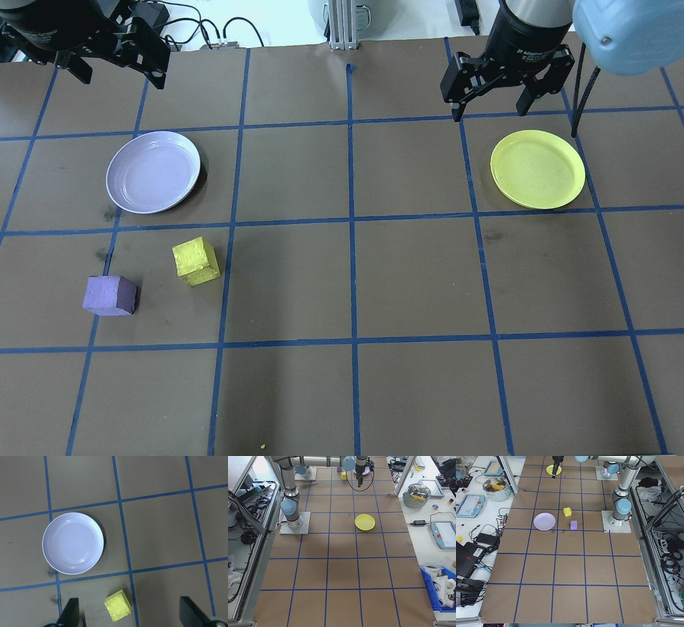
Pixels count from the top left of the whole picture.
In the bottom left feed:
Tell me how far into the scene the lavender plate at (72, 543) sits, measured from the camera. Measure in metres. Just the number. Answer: 0.547
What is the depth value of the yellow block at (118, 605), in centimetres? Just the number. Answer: 46.9
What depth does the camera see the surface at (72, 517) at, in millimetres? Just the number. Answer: 545
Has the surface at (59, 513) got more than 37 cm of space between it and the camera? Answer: yep
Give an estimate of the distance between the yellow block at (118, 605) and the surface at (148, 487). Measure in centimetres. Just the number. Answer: 38.8
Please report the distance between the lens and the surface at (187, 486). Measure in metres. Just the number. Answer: 0.552
